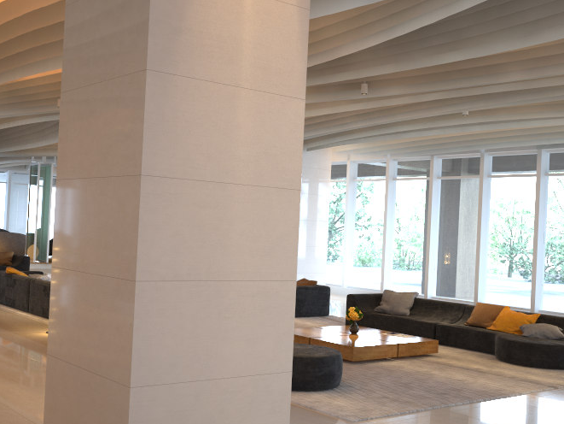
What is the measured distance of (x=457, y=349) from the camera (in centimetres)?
1095

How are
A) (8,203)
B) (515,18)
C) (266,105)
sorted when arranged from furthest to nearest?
1. (8,203)
2. (515,18)
3. (266,105)

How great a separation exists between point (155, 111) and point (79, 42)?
1.12m

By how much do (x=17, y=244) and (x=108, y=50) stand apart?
74.1 ft

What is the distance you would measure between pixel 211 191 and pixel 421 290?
1385cm

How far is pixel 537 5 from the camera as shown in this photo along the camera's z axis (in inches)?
280

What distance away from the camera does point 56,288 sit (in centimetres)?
530

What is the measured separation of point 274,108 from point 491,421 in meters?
3.57

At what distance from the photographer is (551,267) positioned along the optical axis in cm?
1542

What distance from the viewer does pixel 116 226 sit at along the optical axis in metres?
4.65

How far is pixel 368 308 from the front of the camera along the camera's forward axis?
12.7m

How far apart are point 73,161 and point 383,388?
167 inches

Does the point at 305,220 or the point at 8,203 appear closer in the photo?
the point at 305,220

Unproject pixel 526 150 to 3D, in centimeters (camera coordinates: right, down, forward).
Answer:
(507, -127, 1587)

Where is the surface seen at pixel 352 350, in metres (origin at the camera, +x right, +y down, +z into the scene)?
(0.86, 1.67, 9.18)

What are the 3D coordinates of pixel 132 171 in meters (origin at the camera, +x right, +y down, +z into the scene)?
(-0.90, -0.24, 4.52)

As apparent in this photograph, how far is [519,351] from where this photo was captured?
9.75 m

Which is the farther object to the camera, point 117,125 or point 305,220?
point 305,220

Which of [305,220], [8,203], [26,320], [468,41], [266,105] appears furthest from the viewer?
[8,203]

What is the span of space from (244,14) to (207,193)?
1.19 meters

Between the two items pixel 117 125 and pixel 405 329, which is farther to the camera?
pixel 405 329

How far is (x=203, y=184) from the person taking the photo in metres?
4.73

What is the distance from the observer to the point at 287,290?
5167mm
